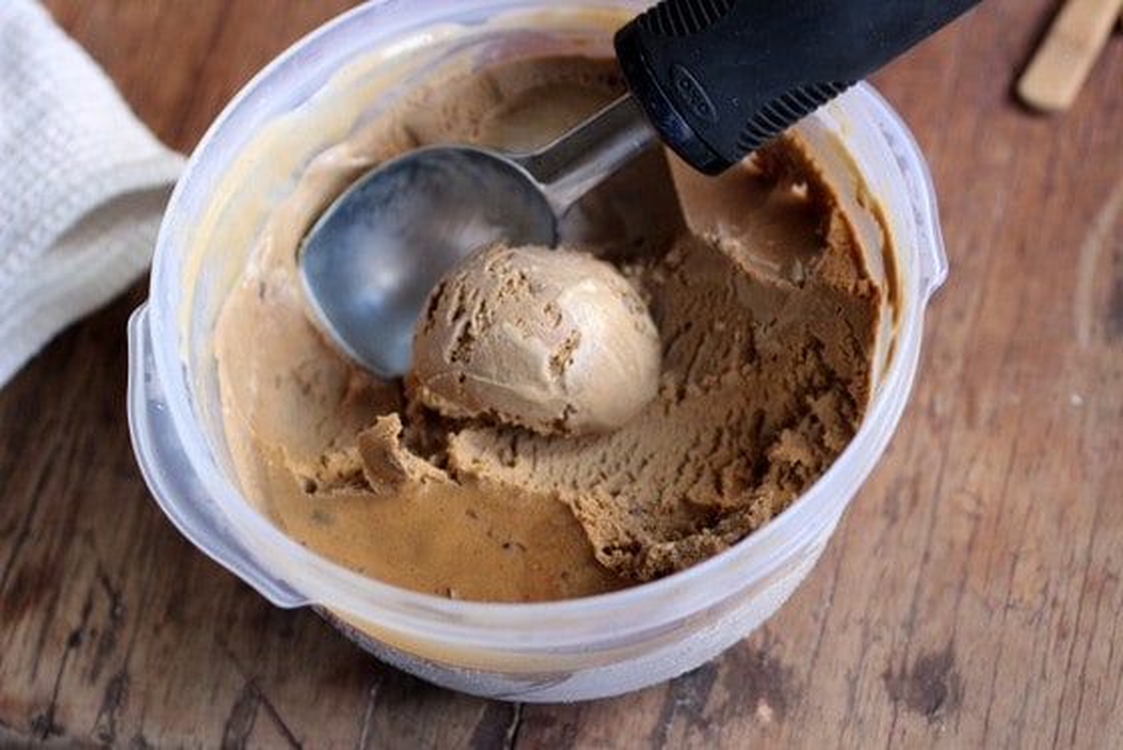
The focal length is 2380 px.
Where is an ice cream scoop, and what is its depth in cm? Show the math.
Position in the image: (536, 341)
Endpoints: (418, 331), (660, 353)
Span in pixels = sqrt((660 - 418)**2 + (353 - 331)**2) = 243 px
True span ~ 5.0 cm
Depth = focal length * true span / span in pixels = 2380 * 5.0 / 243 = 49.0 cm
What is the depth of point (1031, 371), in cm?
53.4
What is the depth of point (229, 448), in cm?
49.3
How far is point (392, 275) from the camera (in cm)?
52.4
